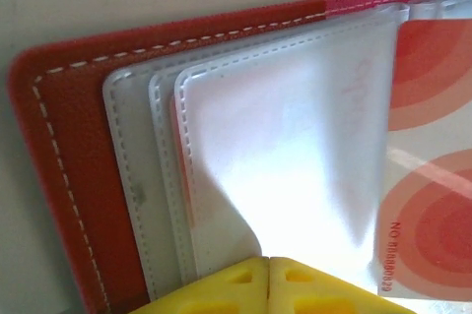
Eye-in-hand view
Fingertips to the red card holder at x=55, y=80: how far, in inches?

Something like 2.6 inches.

